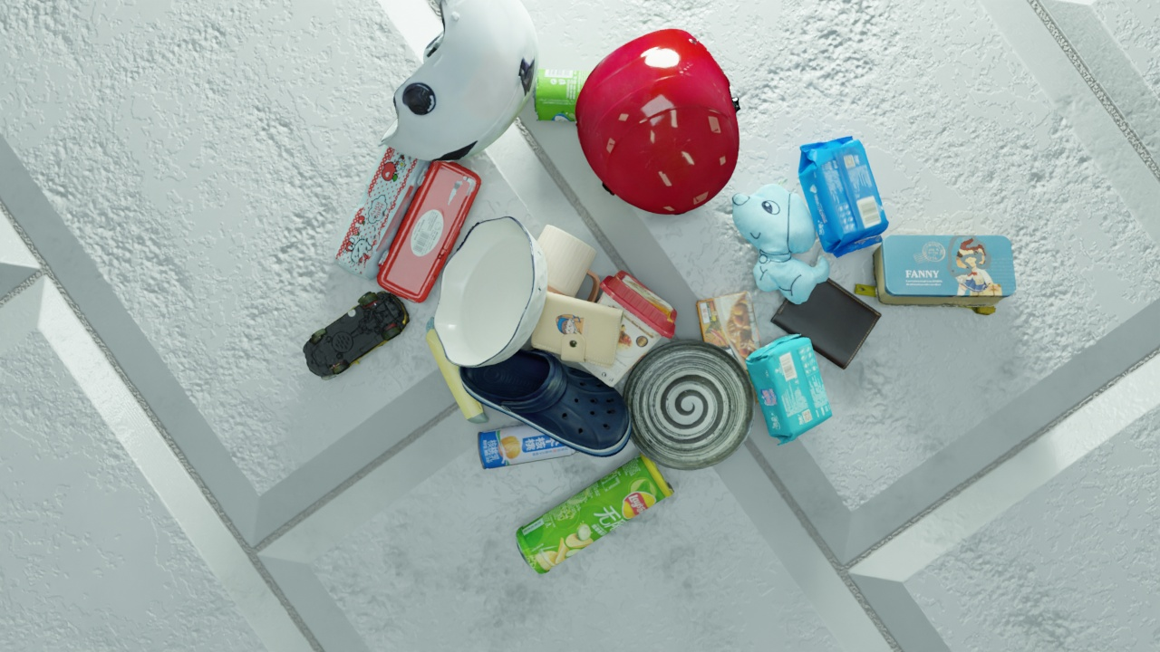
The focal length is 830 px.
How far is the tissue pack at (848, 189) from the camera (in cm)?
111.3
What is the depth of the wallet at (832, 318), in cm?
114.3
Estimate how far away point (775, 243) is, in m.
1.100
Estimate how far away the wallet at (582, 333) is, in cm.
106.3
